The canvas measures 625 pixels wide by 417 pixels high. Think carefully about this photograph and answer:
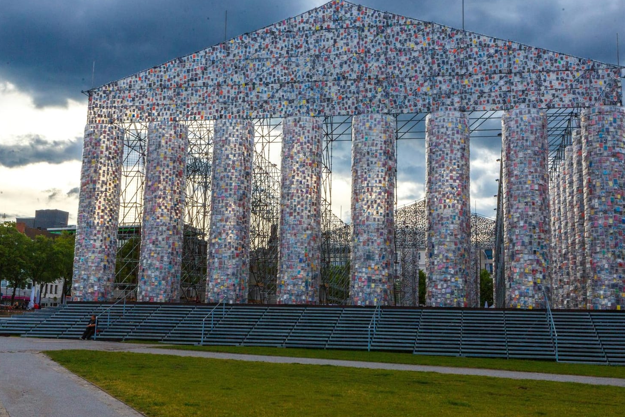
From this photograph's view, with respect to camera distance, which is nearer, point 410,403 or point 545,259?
point 410,403

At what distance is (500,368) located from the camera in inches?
760

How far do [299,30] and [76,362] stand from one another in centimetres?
2312

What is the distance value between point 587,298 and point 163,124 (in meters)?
24.6

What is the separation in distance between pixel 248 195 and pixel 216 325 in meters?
8.37

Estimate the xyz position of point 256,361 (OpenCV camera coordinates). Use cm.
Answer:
(-171, 471, 1922)

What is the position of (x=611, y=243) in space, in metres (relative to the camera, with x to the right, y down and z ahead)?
(14.30, 1.66, 29.51)

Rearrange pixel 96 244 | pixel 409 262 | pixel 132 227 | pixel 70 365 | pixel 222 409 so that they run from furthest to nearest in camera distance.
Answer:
pixel 409 262 → pixel 132 227 → pixel 96 244 → pixel 70 365 → pixel 222 409

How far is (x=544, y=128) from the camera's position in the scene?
3146 centimetres

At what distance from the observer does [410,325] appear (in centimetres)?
2762

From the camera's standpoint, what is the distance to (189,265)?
45959 mm

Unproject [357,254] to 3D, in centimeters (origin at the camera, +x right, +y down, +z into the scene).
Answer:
(233, 234, 3201)

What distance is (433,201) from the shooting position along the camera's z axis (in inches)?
1245

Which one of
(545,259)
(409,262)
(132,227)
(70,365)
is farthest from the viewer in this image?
(409,262)

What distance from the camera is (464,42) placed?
107 ft

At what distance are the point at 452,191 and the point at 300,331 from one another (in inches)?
413

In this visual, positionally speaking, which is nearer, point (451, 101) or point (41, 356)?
point (41, 356)

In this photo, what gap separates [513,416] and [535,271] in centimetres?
2108

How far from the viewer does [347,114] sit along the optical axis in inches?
1315

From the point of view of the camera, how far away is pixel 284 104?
3437 centimetres

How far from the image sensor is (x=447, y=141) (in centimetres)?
3180

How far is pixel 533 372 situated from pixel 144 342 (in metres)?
16.7

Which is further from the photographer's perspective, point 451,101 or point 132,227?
point 132,227
